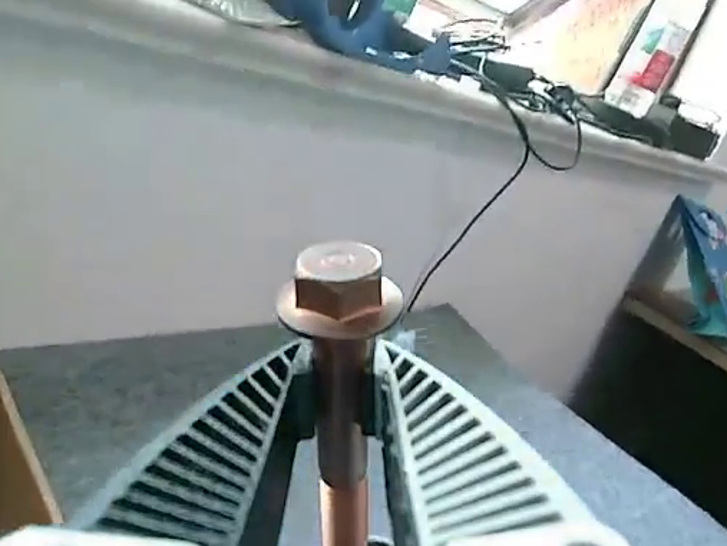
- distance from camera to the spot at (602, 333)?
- 113.0 centimeters
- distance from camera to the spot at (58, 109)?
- 39.5 centimeters
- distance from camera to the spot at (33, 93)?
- 38.2 centimeters
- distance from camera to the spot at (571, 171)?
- 80.3 centimeters
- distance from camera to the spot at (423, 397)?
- 10.8 centimeters
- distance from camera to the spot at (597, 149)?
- 80.2 centimeters
